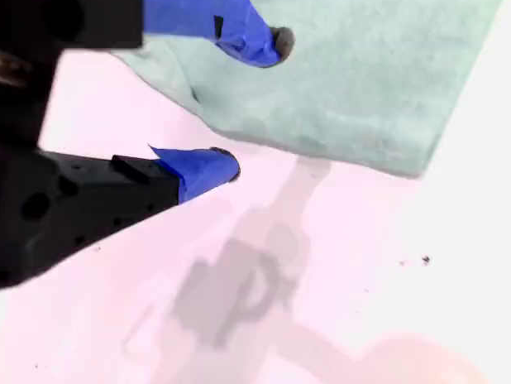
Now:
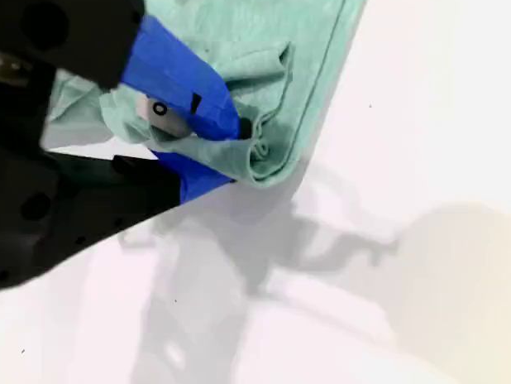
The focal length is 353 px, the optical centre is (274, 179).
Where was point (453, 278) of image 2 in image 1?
out of view
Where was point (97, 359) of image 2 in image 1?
[157, 289]
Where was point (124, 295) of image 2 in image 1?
[217, 220]
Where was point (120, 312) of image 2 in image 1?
[206, 236]
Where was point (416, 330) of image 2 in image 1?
out of view
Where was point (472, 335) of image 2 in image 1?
out of view
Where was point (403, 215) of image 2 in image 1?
out of view
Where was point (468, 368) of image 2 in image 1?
out of view
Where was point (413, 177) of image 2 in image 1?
out of view
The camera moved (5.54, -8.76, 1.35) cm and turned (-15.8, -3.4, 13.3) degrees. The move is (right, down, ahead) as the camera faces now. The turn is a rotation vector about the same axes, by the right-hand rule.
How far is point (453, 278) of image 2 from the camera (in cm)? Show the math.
Same point in image 1: out of view, so can't triangulate
Depth by eye ≈ 9.9 cm
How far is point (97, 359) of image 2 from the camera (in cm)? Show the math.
Same point in image 1: (157, 289)
Lens distortion: too large to triangulate
Depth by eye ≈ 20.2 cm
